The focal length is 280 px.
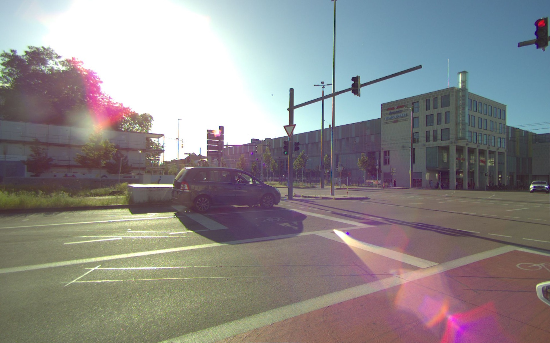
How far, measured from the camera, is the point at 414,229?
7.57m

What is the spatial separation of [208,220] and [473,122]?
75.5m

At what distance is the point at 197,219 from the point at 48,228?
3505 millimetres

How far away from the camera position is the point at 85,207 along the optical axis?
1015cm

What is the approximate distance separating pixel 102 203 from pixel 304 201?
340 inches

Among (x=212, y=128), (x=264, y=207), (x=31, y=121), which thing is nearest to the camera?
(x=264, y=207)

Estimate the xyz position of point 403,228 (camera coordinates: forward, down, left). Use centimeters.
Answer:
(766, 145, -344)

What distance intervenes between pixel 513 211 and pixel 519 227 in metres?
4.73

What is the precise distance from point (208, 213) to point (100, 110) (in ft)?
165

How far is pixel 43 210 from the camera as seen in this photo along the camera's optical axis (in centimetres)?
937

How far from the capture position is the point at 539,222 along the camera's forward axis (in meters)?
9.03

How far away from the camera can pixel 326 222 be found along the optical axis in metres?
8.23

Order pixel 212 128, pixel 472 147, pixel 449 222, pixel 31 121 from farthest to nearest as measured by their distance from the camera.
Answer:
pixel 472 147 > pixel 31 121 > pixel 212 128 > pixel 449 222

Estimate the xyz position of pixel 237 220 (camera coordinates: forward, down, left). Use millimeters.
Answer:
(8369, 1334, 1169)

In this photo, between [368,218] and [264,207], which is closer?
[368,218]

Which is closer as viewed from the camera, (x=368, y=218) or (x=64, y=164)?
(x=368, y=218)

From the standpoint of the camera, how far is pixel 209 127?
32675 mm

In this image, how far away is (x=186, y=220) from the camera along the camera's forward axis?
26.5 ft

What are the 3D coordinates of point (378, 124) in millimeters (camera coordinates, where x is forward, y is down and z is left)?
(74630, -12527, -26893)

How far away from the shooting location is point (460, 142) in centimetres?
6208

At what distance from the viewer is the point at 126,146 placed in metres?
44.2

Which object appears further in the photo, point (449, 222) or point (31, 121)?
point (31, 121)

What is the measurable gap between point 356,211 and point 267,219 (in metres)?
4.04
